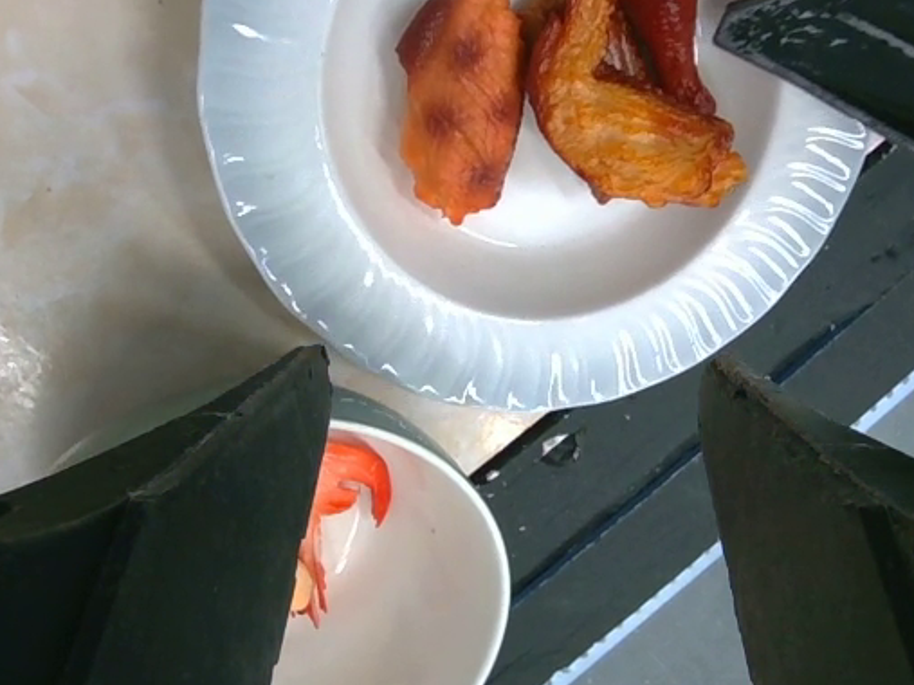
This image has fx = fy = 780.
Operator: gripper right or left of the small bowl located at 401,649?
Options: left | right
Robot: right
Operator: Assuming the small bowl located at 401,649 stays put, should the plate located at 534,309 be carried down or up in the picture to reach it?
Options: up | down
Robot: down
